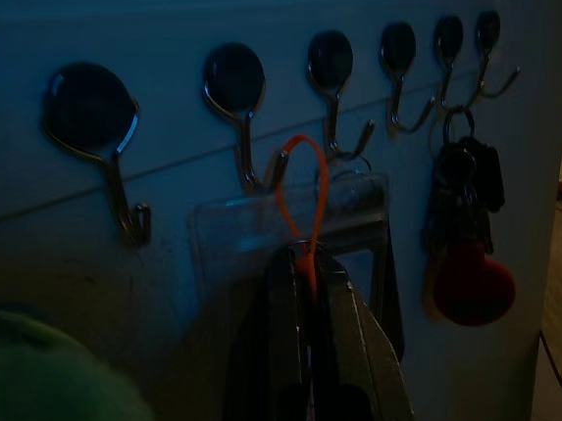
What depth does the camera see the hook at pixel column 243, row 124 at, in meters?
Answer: 0.117 m.
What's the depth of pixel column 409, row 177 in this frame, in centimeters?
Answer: 19.4 cm.
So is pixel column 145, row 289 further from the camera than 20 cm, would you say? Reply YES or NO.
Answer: NO.
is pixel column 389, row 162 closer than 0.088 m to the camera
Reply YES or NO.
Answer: NO.
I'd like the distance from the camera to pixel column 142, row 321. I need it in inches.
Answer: 4.4 in.
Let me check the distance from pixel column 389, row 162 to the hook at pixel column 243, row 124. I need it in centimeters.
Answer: 8.5 cm.
